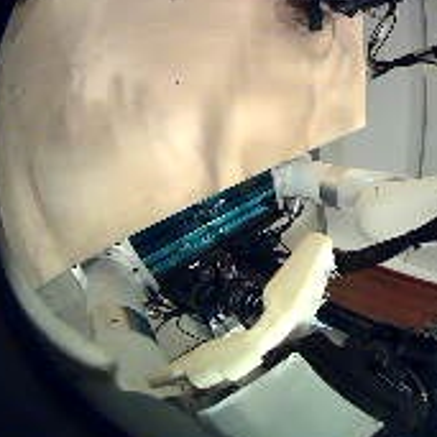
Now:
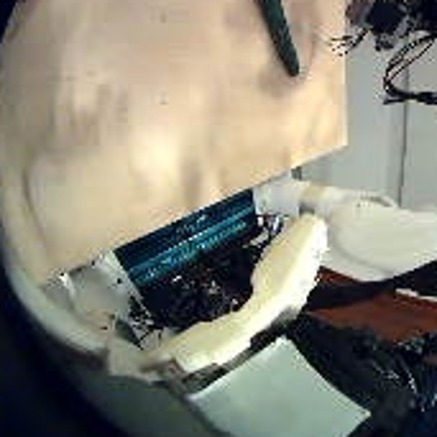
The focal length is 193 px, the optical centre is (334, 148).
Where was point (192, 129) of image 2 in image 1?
[209, 109]
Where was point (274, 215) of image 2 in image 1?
[294, 198]
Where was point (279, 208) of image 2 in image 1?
[300, 190]
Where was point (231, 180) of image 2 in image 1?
[250, 160]
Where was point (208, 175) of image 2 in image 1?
[226, 155]
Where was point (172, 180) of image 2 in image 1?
[189, 162]
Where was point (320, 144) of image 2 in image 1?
[340, 122]
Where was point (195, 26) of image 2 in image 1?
[207, 5]
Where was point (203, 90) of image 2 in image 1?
[218, 69]
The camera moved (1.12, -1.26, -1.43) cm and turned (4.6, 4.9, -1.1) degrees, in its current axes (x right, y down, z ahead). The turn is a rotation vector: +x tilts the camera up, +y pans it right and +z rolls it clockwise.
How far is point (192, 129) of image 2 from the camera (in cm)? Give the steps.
Match in image 1: (209, 109)
Lens distortion: too large to triangulate
Depth ≈ 26.6 cm
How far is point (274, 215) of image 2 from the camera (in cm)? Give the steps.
Match in image 1: (294, 198)
Lens distortion: too large to triangulate
Depth ≈ 45.8 cm
